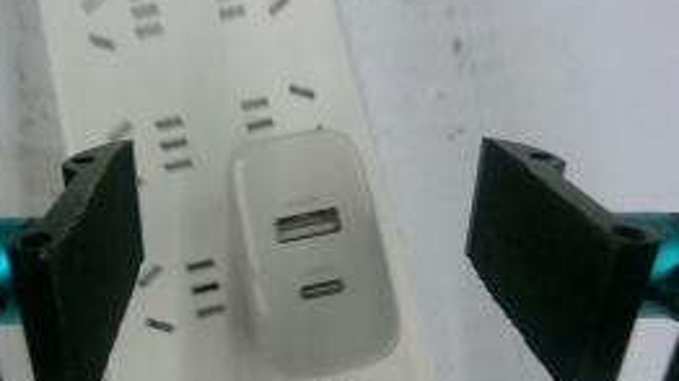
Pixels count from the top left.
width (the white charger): 4.0 cm
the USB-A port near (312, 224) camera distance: 15.8 cm
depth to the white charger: 15.6 cm
